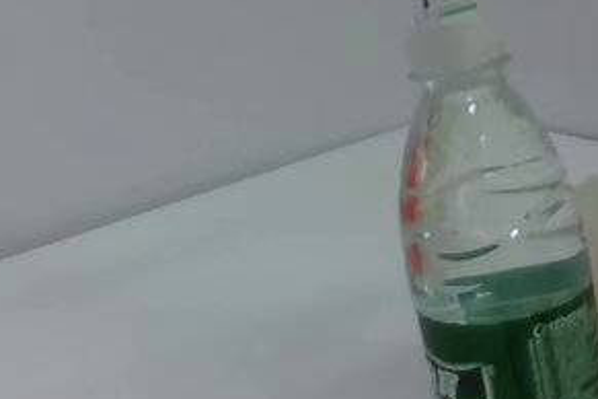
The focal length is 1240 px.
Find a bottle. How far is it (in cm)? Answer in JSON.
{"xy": [510, 319], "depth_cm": 39.6}
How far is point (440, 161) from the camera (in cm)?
40.1
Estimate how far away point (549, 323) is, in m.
0.397
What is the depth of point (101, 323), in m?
0.729
